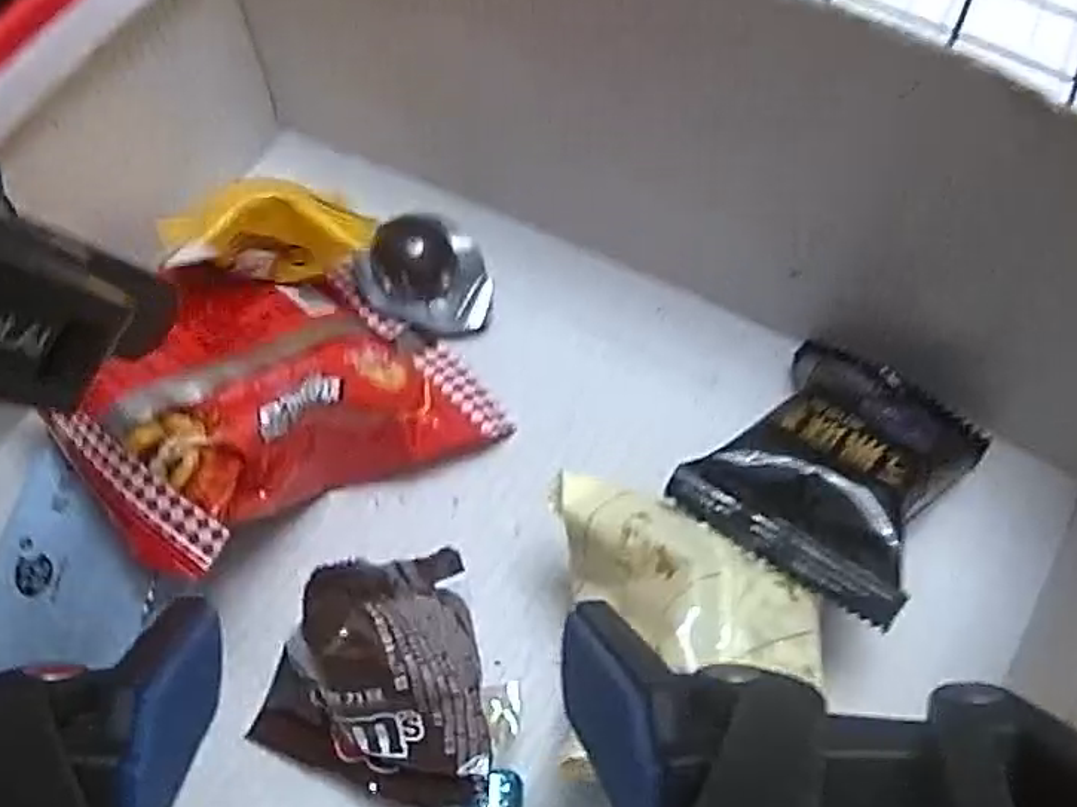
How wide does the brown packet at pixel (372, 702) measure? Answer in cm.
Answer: Approx. 4.2 cm
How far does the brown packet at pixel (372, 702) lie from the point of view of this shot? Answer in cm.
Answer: Approx. 22.6 cm
